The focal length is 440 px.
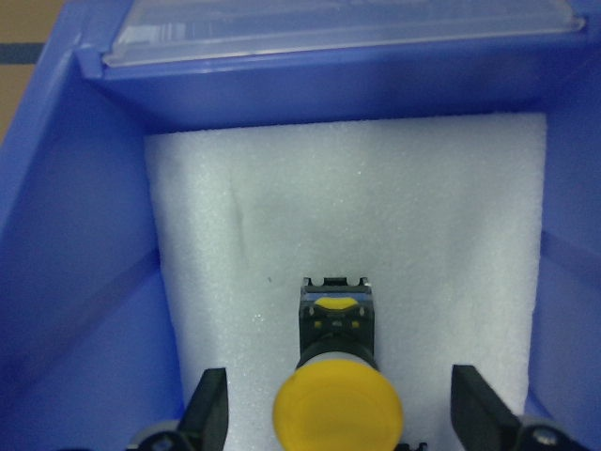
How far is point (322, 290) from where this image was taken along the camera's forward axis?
0.177 meters

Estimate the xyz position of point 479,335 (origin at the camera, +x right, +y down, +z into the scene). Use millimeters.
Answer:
(81, 50, 199)

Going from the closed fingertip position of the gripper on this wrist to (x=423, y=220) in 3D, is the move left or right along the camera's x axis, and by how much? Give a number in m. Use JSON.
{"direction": "right", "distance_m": 0.040}

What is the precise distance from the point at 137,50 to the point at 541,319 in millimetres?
194

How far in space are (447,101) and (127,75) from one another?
119 mm

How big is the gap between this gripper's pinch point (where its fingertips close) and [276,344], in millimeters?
50

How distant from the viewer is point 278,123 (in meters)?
0.186

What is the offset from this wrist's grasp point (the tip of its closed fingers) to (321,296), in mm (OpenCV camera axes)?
(-5, -30, 11)

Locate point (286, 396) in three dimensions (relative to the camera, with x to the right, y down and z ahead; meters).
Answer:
(-0.005, 0.049, 0.127)

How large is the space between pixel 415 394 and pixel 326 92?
14.4 cm

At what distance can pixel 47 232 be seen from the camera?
0.415ft

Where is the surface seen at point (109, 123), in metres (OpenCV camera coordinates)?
(-0.072, -0.039, 0.162)

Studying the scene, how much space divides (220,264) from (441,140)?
0.363ft

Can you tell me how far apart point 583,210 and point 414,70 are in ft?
0.264

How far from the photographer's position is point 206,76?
14.8 cm

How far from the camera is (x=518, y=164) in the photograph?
0.600 ft

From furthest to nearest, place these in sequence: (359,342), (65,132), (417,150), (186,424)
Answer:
(417,150) > (359,342) > (65,132) > (186,424)

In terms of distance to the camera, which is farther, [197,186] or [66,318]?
[197,186]

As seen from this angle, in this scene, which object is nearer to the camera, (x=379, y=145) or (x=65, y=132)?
(x=65, y=132)

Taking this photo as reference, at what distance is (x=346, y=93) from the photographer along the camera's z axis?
0.534 feet

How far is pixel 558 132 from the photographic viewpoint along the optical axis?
0.563 feet

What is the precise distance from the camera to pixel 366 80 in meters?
0.154

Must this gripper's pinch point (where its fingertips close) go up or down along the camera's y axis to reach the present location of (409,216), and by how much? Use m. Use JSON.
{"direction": "up", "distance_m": 0.062}

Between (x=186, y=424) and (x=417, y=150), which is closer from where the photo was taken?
(x=186, y=424)

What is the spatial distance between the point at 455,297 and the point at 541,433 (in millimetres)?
91

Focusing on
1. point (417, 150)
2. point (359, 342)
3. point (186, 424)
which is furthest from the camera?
point (417, 150)

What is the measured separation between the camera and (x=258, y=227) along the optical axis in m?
0.193
